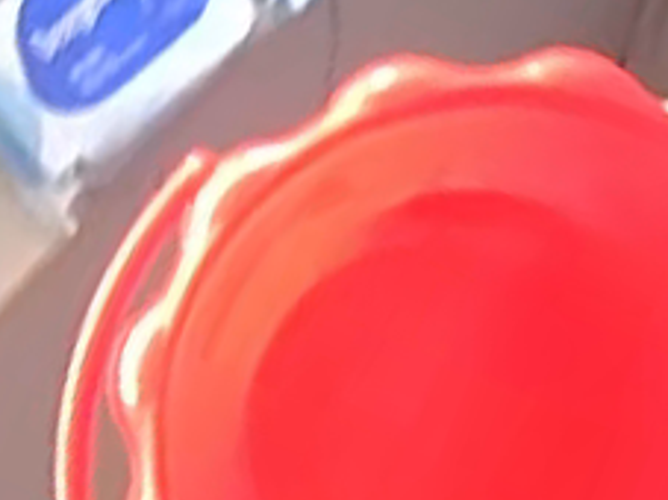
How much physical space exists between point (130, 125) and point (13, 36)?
0.051 m

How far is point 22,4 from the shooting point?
57.8cm

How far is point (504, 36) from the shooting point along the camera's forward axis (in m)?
0.903

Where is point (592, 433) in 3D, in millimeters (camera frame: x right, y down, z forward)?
(69, 49, 453)

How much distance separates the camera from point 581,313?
0.447m

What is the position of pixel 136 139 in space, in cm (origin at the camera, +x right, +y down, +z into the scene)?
(-6.1, -3.4, 56.0)

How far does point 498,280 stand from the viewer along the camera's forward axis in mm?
451

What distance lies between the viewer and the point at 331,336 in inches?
17.88

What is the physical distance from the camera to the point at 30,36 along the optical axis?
57.7cm

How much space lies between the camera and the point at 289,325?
452 millimetres

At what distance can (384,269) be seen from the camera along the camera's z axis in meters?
0.452

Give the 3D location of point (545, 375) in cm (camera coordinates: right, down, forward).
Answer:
(5.6, 3.3, 45.4)

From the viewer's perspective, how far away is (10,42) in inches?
22.75
